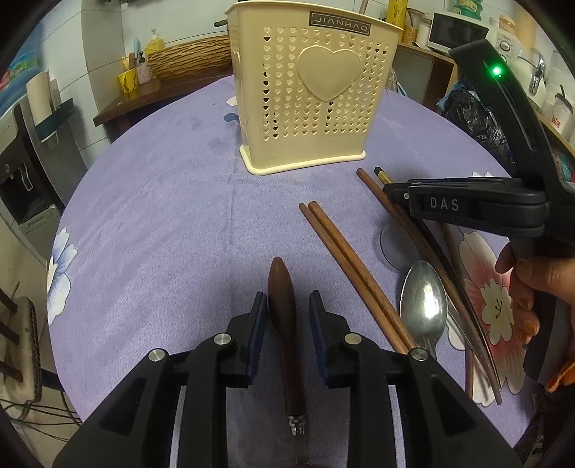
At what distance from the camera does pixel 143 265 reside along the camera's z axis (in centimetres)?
13.8

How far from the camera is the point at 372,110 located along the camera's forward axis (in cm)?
17.7

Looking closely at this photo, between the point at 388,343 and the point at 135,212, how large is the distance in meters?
0.227

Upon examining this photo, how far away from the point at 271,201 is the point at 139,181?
15.3 centimetres

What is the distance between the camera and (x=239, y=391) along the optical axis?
3.84 inches

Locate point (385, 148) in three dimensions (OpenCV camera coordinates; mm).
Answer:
(126, -120, 248)

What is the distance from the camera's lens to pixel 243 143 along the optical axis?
212 mm

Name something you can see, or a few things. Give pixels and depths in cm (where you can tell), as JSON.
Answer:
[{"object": "brown wooden handle", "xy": [283, 324], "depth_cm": 11.5}, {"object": "microwave", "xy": [456, 32]}, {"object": "cream perforated utensil holder", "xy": [308, 97], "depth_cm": 15.1}, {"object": "metal spoon", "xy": [424, 306], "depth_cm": 11.9}, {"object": "black bag", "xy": [474, 119]}, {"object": "wicker basket", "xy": [187, 59]}]

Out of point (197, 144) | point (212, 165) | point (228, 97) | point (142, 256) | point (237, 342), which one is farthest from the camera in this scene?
point (228, 97)

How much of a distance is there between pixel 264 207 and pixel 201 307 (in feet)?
0.299

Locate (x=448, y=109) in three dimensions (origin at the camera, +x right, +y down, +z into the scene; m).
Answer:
(0.589, -0.482, 0.537)

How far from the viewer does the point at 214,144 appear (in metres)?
0.232

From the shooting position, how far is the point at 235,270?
14.1 cm

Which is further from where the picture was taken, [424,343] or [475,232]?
[475,232]

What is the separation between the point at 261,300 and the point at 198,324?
0.150ft

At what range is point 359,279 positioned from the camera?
0.447ft

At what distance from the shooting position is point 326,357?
72mm

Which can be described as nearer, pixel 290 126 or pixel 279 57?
pixel 279 57
